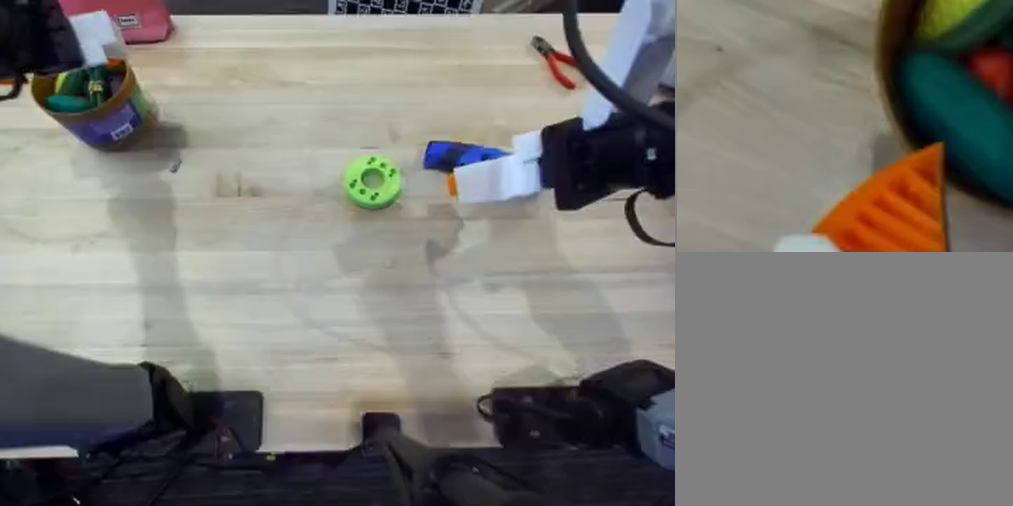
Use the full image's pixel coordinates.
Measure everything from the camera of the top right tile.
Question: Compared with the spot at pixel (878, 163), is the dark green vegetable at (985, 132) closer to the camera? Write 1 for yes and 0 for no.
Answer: 1

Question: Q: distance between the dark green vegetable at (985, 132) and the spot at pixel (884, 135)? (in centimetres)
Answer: 9.3

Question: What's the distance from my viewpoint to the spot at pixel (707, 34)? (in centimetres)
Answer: 38.4

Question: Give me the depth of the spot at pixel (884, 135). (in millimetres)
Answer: 359

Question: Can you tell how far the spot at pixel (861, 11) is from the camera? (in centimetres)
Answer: 37.1

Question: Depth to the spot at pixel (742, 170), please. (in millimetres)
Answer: 371

